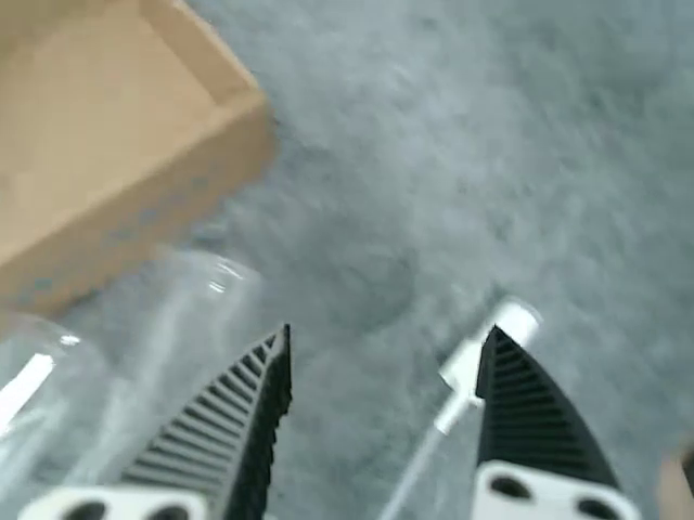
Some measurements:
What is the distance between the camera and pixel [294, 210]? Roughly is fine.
24 centimetres

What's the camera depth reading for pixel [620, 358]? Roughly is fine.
21 centimetres

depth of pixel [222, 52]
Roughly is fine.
22 centimetres

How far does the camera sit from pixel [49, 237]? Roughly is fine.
17 centimetres

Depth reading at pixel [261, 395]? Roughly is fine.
10 centimetres

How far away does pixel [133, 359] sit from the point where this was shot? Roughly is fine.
21 centimetres

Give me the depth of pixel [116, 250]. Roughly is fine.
21 centimetres

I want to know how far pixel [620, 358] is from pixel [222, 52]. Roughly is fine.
22 centimetres

